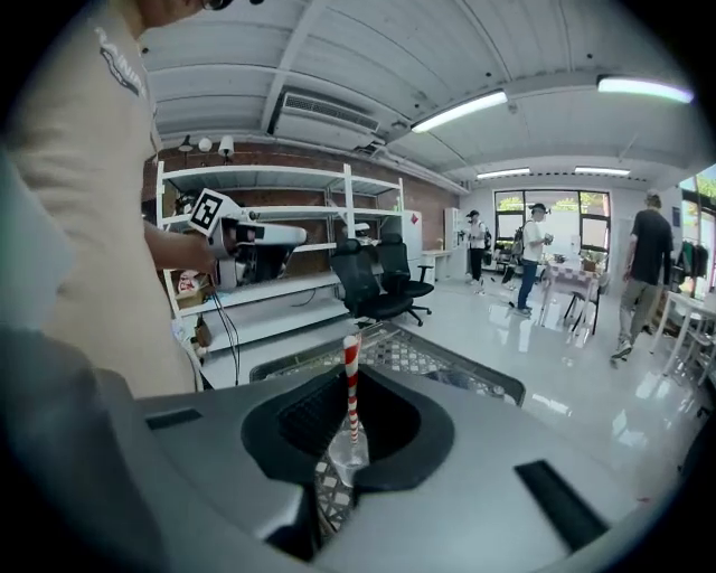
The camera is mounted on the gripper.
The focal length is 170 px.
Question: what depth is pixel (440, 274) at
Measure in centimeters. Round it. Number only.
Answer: 390

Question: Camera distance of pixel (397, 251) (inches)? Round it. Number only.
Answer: 93

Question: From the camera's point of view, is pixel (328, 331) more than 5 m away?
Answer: no

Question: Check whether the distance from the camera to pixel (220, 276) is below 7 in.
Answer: no

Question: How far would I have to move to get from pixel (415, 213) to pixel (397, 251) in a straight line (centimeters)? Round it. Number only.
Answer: 97

